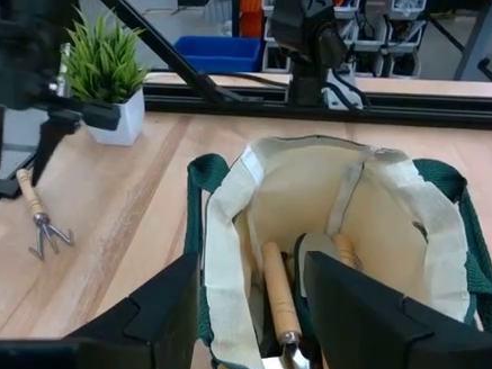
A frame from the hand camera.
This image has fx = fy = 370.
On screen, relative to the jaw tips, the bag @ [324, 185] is higher.
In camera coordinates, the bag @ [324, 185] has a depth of 27.4 cm.
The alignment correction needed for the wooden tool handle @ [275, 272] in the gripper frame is 3.6 cm to the right and 9.6 cm down.
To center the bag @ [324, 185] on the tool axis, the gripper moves 7.1 cm to the right and 2.7 cm down.
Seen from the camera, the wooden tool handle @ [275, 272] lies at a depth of 28.8 cm.
